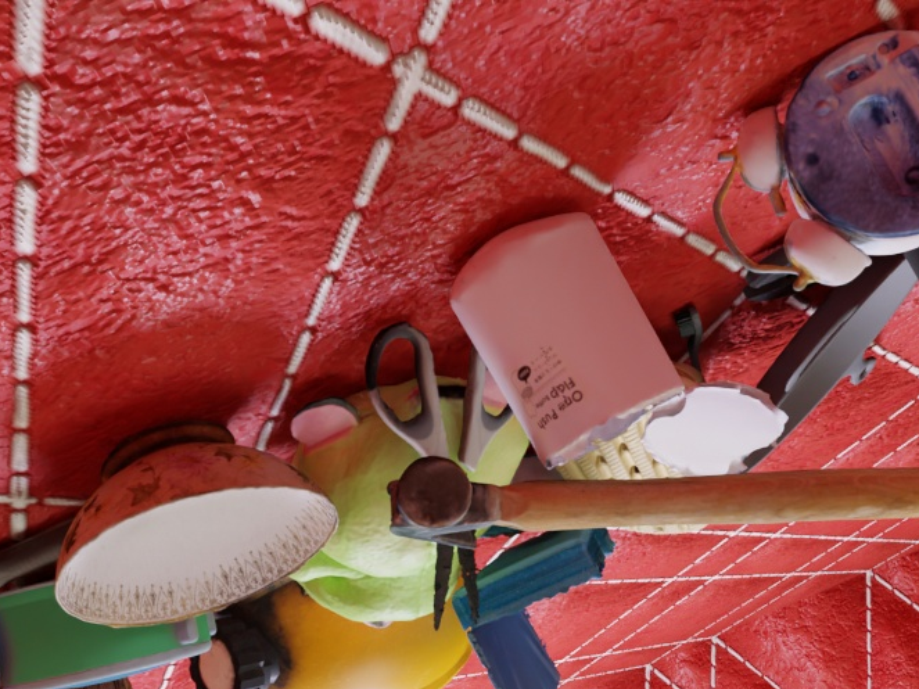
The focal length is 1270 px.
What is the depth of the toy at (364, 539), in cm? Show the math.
Edge pixels: (457, 378), (318, 604)
Real size ≈ 15.2 cm
Size in the image = √((457 − 318)² + (604 − 378)²) = 265 px
Depth = focal length × real size ÷ size in the image = 1270 × 15.2 ÷ 265 = 72.8 cm
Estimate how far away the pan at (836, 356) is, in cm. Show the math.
Edge pixels: (914, 274), (784, 436)
Real size ≈ 14.2 cm
Size in the image = √((914 − 784)² + (436 − 274)²) = 208 px
Depth = focal length × real size ÷ size in the image = 1270 × 14.2 ÷ 208 = 86.7 cm
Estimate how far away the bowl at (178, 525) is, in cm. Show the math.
Edge pixels: (67, 530), (336, 528)
Real size ≈ 13.6 cm
Size in the image = √((336 − 67)² + (530 − 528)²) = 269 px
Depth = focal length × real size ÷ size in the image = 1270 × 13.6 ÷ 269 = 64.2 cm
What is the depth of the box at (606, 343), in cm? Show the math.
Edge pixels: (493, 239), (725, 473)
Real size ≈ 15.7 cm
Size in the image = √((725 − 493)² + (473 − 239)²) = 330 px
Depth = focal length × real size ÷ size in the image = 1270 × 15.7 ÷ 330 = 60.4 cm
